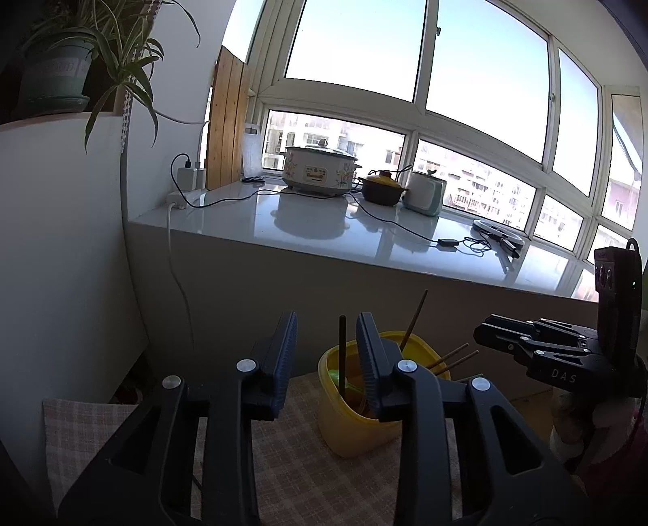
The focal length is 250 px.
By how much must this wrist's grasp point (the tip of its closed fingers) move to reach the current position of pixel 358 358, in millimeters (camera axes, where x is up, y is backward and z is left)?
(-95, -167, -43)

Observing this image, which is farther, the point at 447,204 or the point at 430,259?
the point at 447,204

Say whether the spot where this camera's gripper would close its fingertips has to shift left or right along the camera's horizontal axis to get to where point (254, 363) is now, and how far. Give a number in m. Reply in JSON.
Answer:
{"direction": "left", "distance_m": 0.024}

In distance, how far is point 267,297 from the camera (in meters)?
0.405

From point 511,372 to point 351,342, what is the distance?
1.882ft

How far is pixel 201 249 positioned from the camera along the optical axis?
0.377m

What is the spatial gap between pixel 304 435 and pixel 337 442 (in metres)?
0.062

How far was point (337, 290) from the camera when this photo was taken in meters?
0.398

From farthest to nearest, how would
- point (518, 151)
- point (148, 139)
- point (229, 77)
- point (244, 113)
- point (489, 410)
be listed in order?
point (518, 151) → point (244, 113) → point (229, 77) → point (148, 139) → point (489, 410)

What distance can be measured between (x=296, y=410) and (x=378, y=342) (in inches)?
11.80

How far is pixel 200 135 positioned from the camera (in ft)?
1.831

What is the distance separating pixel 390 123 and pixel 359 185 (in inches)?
12.34

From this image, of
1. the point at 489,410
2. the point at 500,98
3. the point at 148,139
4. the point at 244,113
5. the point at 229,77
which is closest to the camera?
the point at 489,410

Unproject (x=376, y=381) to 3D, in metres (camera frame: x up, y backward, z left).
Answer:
(-0.042, -0.074, -0.017)

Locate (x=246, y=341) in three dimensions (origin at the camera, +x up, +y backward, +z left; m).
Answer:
(-0.163, -0.443, 0.150)

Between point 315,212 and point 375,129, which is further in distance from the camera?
point 375,129

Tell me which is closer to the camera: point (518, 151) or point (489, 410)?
point (489, 410)

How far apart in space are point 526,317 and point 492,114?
1056 mm

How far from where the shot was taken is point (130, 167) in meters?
0.330

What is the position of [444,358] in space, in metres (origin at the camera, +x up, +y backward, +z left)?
(-0.122, -0.255, -0.142)

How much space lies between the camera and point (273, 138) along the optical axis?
3.354 ft

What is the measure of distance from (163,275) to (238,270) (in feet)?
0.530

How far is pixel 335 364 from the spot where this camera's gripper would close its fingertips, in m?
0.168

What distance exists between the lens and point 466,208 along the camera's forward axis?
1122mm

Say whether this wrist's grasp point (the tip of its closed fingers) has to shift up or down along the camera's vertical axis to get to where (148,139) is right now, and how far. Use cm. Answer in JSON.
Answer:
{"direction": "up", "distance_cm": 26.1}

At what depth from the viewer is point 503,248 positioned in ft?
2.253

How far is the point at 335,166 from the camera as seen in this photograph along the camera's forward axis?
0.776m
